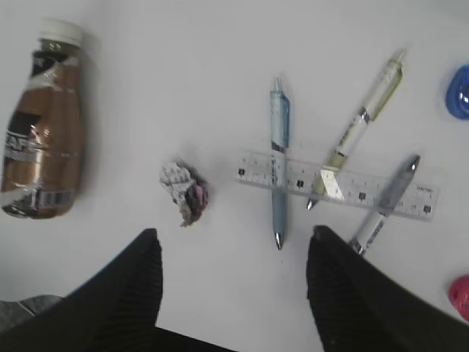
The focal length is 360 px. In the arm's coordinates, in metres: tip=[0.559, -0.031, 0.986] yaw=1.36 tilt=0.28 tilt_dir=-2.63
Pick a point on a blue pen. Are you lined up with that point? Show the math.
Blue pen: at (278, 162)
Spot straight below the gripper: (270, 145)
Error right in the picture: about 0.008 m
Error up in the picture: about -0.014 m
Picture right, in the arm's axes = (cos(yaw), sin(yaw)) = (cos(1.36), sin(1.36)) = (0.209, 0.978)
Picture up, in the arm's axes = (-sin(yaw), cos(yaw)) = (-0.978, 0.209)
Move = error right * picture right + error up * picture up = 0.008 * (0.209, 0.978) + (-0.014) * (-0.978, 0.209) = (0.015, 0.005) m
Goal = tip + move = (0.559, -0.031) + (0.015, 0.005) = (0.574, -0.026) m
Length of the move = sqrt(0.015^2 + 0.005^2) = 0.016 m
Lined up (within 0.02 m)? 0.016 < 0.02, so yes
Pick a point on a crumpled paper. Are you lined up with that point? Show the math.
Crumpled paper: at (185, 192)
Spot straight below the gripper: (270, 145)
Error right in the picture: about -0.069 m
Error up in the picture: about -0.038 m
Picture right, in the arm's axes = (cos(yaw), sin(yaw)) = (cos(1.36), sin(1.36)) = (0.209, 0.978)
Picture up, in the arm's axes = (-sin(yaw), cos(yaw)) = (-0.978, 0.209)
Move = error right * picture right + error up * picture up = -0.069 * (0.209, 0.978) + (-0.038) * (-0.978, 0.209) = (0.023, -0.075) m
Goal = tip + move = (0.559, -0.031) + (0.023, -0.075) = (0.582, -0.106) m
Length of the move = sqrt(0.023^2 + (-0.075)^2) = 0.078 m
Lined up (within 0.02 m)? 0.078 >= 0.02, so no
